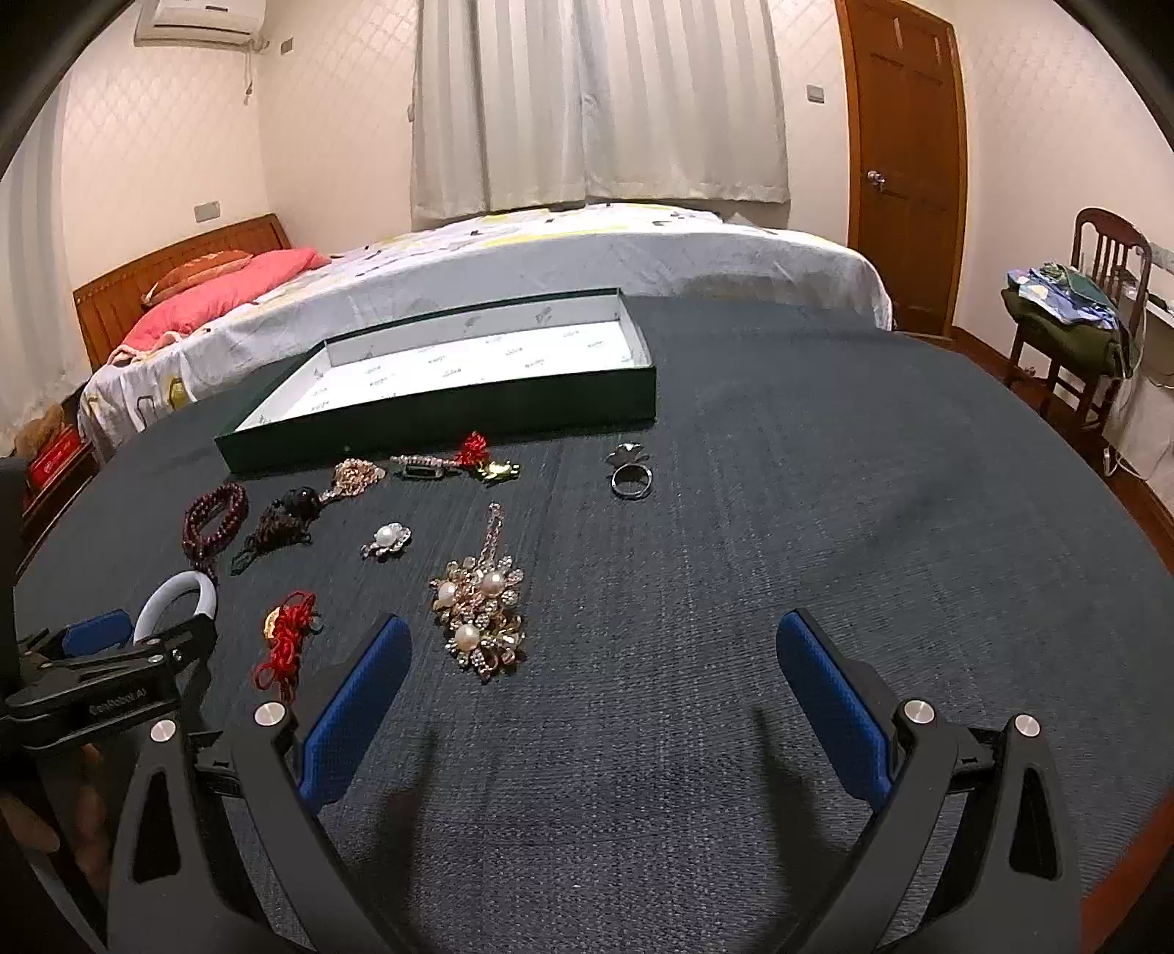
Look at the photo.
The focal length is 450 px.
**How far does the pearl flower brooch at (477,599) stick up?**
About 20 mm

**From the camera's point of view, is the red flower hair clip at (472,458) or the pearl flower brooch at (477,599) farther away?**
The red flower hair clip

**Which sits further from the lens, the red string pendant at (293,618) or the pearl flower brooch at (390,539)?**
The pearl flower brooch

